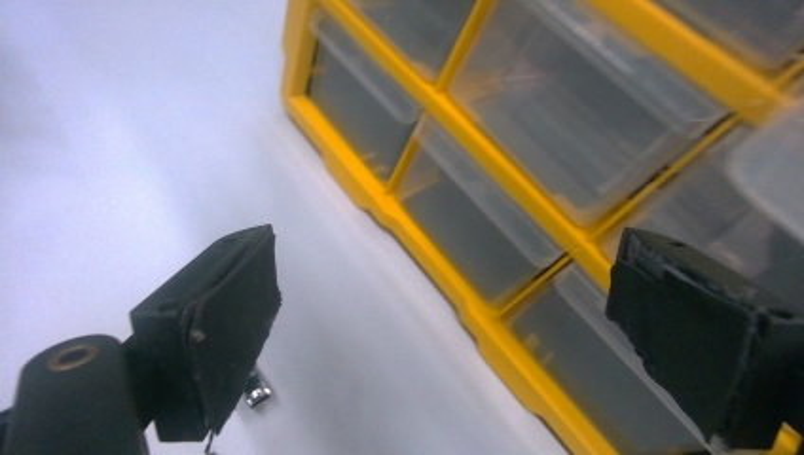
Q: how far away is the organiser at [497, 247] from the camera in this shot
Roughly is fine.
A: approx. 0.26 metres
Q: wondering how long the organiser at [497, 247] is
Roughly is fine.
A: approx. 0.11 metres
